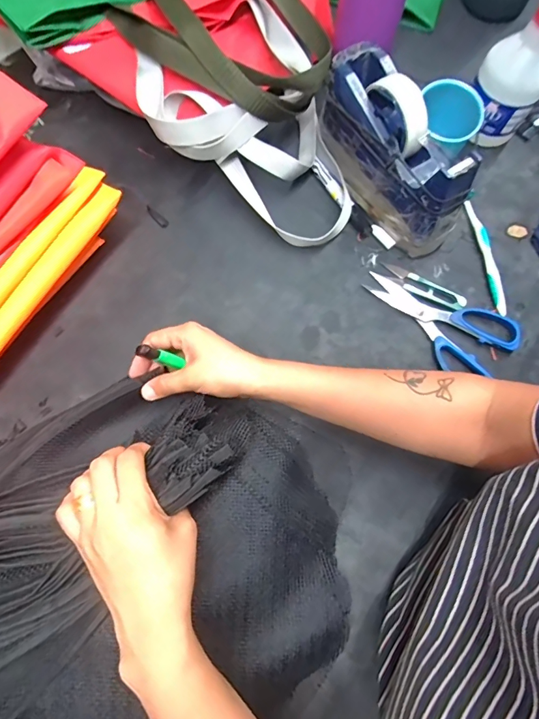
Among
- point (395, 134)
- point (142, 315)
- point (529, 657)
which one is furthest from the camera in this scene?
point (142, 315)

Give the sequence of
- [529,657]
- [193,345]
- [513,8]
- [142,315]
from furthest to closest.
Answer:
[513,8] > [142,315] > [193,345] > [529,657]

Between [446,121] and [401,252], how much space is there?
16.7 cm

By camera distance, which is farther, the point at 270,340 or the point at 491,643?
the point at 270,340

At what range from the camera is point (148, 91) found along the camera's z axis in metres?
0.429

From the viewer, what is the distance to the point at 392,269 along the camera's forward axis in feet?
1.576

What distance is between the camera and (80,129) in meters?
0.525

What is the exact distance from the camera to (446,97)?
45.6cm

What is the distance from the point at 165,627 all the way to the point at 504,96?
0.600 m

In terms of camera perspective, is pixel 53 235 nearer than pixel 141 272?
Yes

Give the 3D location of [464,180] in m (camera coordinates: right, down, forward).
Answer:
(0.187, -0.171, 0.385)

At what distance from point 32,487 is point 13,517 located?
0.081 ft

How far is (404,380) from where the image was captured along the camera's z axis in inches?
13.96

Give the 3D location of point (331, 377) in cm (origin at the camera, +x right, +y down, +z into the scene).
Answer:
(5.5, 1.5, 36.1)

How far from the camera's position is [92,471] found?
1.001 ft

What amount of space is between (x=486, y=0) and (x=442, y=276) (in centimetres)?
45.7

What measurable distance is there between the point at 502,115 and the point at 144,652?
63.1 centimetres

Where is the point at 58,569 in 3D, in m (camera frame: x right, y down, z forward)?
(-0.159, 0.158, 0.321)

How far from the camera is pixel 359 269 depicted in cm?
47.6

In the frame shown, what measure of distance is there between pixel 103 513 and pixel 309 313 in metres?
0.282

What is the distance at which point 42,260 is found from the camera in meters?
0.420

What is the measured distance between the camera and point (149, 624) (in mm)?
272
